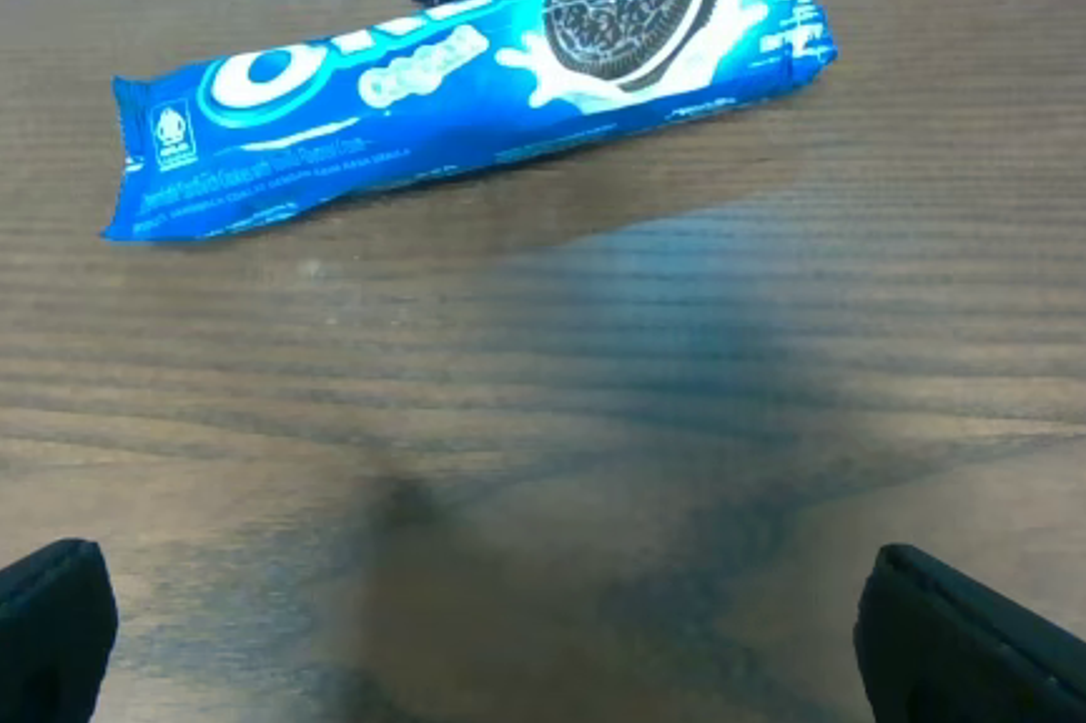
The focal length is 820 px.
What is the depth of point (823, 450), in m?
0.183
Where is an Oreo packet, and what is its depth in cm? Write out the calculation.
Pixel: (535, 69)
Endpoints: (126, 167), (815, 6)
Span in pixels = √((815 − 126)² + (167 − 6)²) = 708 px
Actual span ≈ 17.0 cm
Distance from the camera = focal length × actual span / span in pixels = 820 × 17.0 / 708 = 19.7 cm
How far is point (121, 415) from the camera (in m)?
0.199
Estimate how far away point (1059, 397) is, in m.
0.184
